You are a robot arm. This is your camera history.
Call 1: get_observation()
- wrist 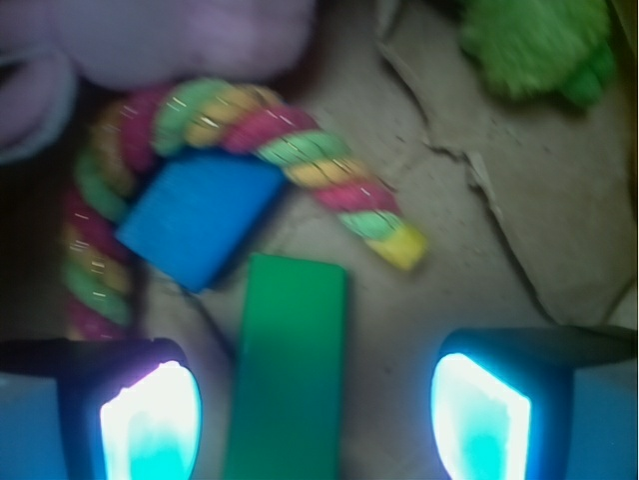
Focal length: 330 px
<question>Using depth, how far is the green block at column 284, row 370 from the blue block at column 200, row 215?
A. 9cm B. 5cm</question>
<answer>B. 5cm</answer>
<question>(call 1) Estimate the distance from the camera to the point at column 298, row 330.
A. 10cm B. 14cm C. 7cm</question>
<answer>A. 10cm</answer>
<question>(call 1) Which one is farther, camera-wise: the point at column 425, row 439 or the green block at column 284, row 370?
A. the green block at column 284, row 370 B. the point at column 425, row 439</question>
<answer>B. the point at column 425, row 439</answer>
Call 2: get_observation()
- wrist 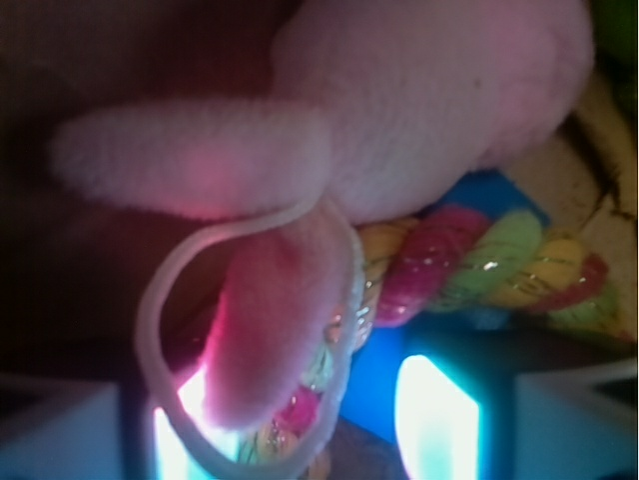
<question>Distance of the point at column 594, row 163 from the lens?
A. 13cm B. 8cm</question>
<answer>B. 8cm</answer>
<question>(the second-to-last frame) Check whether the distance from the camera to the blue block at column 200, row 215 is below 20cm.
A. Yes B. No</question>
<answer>A. Yes</answer>
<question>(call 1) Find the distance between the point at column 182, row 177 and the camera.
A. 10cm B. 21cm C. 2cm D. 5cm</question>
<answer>A. 10cm</answer>
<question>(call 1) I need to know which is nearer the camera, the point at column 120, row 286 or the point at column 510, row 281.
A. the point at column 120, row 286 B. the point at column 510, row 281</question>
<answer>A. the point at column 120, row 286</answer>
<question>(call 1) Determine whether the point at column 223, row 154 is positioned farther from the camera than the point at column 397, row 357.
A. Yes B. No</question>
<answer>B. No</answer>
